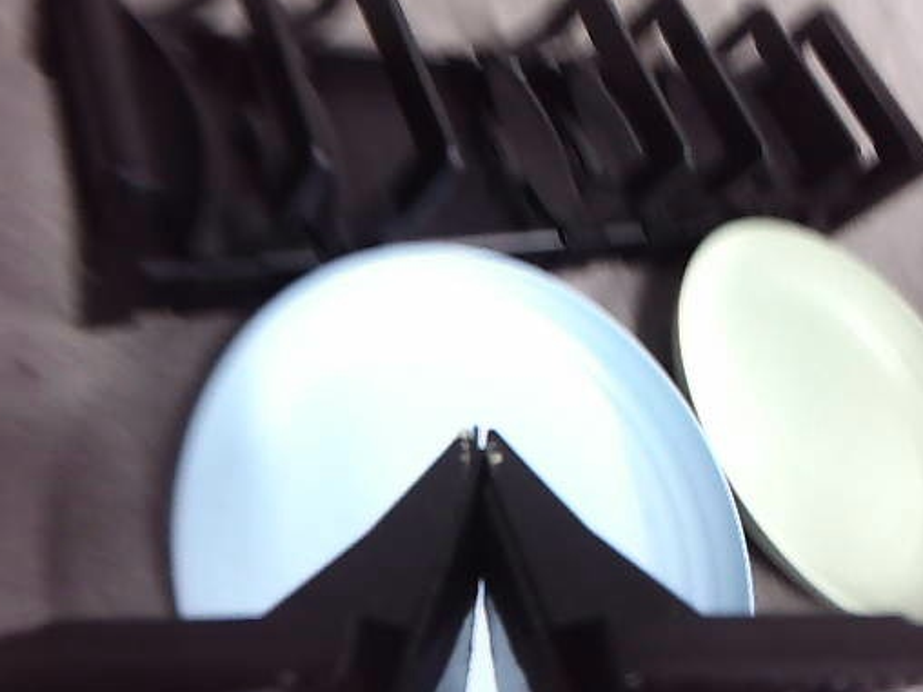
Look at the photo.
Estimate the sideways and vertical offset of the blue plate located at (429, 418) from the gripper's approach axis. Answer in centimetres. left by 1.8cm, down by 8.0cm
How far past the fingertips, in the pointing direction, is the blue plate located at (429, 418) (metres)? 0.156m
